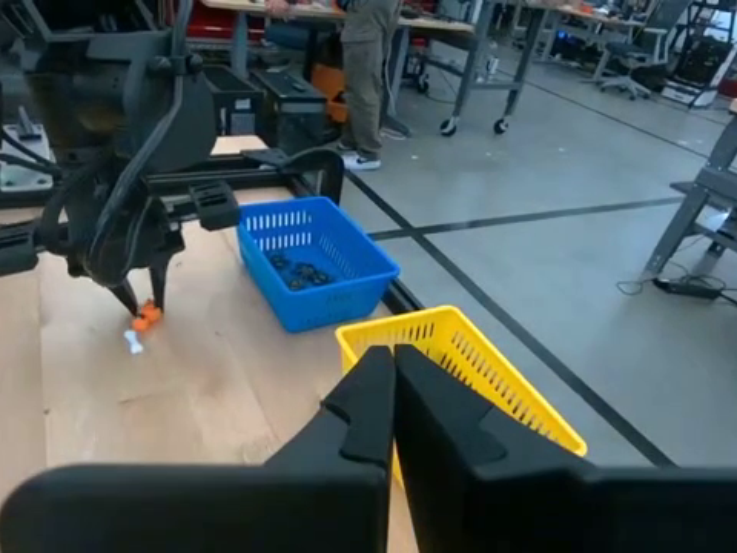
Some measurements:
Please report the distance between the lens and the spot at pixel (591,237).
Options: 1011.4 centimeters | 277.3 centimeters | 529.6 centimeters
277.3 centimeters
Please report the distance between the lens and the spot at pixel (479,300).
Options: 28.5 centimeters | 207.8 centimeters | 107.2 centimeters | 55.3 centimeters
207.8 centimeters
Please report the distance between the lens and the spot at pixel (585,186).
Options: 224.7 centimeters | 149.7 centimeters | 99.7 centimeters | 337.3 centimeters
337.3 centimeters
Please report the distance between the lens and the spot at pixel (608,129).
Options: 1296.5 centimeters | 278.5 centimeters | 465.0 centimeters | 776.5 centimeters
465.0 centimeters
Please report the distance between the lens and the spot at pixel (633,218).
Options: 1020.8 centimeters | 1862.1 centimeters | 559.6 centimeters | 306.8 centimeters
306.8 centimeters
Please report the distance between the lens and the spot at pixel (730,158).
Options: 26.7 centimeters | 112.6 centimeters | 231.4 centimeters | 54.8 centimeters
231.4 centimeters
